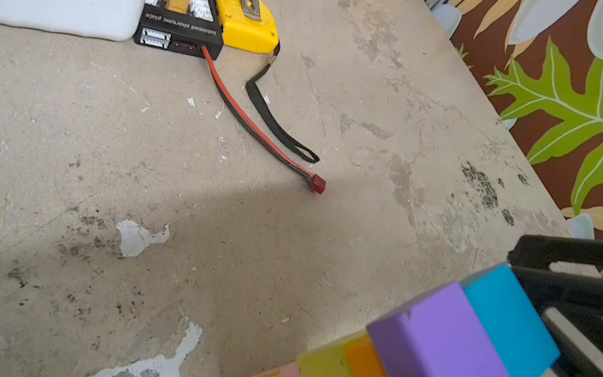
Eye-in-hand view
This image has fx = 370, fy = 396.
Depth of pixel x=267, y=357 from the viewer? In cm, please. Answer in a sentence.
In this image, the depth of pixel x=267, y=357 is roughly 21 centimetres.
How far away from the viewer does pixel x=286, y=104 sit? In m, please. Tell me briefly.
The z-distance from the camera to pixel x=286, y=104 is 0.33 metres.
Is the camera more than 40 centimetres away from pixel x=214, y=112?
nope
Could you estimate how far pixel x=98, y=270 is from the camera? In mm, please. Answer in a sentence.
From where the picture was taken, pixel x=98, y=270 is about 183 millimetres away.
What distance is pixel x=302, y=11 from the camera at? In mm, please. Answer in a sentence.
The estimated depth of pixel x=302, y=11 from the camera is 423 millimetres.
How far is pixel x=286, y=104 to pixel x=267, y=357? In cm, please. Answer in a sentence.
A string stretched from pixel x=286, y=104 to pixel x=267, y=357 would measure 20 centimetres.
